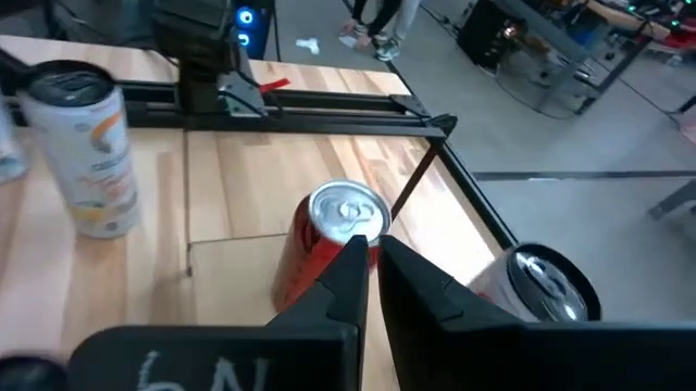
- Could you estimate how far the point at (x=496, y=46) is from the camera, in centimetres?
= 308.4
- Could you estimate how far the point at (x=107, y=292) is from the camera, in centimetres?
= 30.3
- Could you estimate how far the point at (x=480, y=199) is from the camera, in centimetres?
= 52.2
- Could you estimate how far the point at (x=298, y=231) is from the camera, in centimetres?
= 22.2
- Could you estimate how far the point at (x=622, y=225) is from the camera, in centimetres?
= 215.3
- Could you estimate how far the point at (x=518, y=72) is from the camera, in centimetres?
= 313.8
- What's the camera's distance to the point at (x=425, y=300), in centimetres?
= 6.6
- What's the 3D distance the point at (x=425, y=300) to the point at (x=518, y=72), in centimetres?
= 360.2
